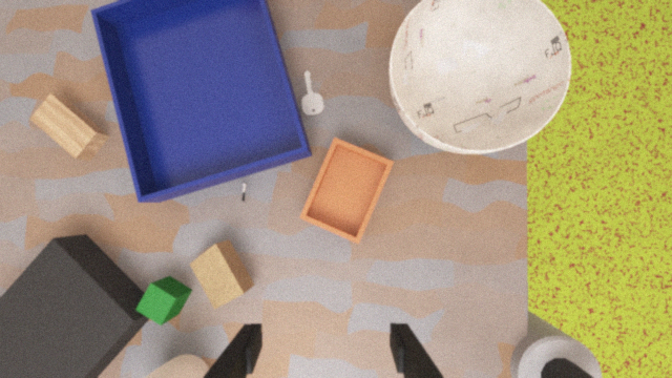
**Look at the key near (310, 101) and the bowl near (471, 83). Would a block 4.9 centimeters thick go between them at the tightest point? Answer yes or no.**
yes

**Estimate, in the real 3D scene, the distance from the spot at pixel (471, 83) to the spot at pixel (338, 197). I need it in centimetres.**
21.7

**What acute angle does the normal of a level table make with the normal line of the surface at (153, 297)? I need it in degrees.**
0

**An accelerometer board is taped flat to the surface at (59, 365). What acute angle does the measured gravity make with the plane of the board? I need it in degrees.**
90

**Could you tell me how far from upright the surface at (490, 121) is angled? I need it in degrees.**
38

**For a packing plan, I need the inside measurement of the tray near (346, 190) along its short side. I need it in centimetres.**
6.5

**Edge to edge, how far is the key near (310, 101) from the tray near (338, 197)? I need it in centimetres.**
4.1

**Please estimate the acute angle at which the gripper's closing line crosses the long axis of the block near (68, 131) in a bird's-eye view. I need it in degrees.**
39

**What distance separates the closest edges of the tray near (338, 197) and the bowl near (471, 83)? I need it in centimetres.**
4.0

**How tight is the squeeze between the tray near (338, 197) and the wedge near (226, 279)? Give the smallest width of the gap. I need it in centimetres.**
9.7

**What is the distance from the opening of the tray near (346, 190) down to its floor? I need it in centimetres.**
1.7

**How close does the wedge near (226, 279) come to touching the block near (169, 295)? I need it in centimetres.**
1.2

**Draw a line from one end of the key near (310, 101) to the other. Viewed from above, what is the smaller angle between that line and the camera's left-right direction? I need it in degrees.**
80

